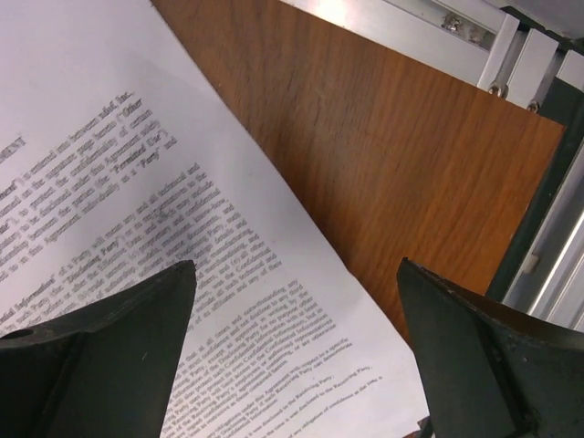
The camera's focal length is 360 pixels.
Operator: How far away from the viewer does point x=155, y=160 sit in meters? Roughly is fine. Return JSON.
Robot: {"answer_m": 0.14}
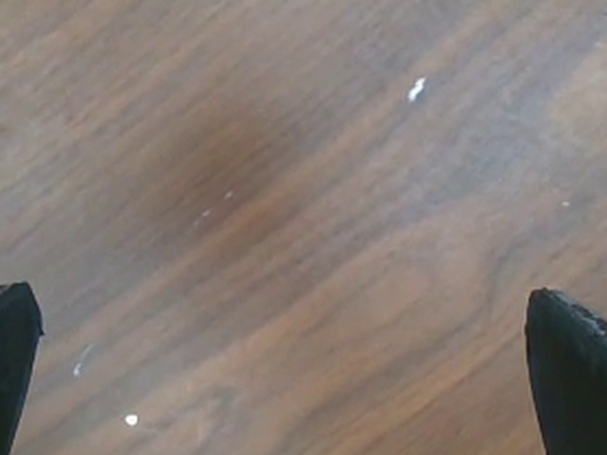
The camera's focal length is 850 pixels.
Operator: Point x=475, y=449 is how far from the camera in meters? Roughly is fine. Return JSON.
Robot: {"answer_m": 0.31}
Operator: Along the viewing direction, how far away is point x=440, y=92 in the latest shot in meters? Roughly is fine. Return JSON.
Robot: {"answer_m": 0.29}
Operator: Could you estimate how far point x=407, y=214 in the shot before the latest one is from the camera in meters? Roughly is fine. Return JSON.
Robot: {"answer_m": 0.18}
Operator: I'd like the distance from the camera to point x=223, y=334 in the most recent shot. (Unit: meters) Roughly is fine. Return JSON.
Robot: {"answer_m": 0.30}
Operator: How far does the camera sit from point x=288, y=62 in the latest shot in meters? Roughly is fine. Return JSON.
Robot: {"answer_m": 0.28}
